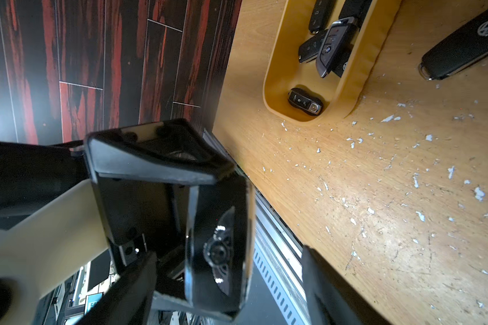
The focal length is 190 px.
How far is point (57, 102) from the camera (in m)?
0.603
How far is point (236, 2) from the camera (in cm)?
67.9
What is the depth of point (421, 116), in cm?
22.0
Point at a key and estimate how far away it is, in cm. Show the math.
Pixel: (342, 29)
Edges: (324, 40), (343, 50)
Size in the image = √((343 − 324)² + (50 − 40)²) = 21 px
Physical size ≈ 3.4 cm
Depth = focal length × physical size / size in the image = 190 × 3.4 / 21 = 30.8 cm
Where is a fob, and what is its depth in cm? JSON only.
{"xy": [437, 67], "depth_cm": 20.0}
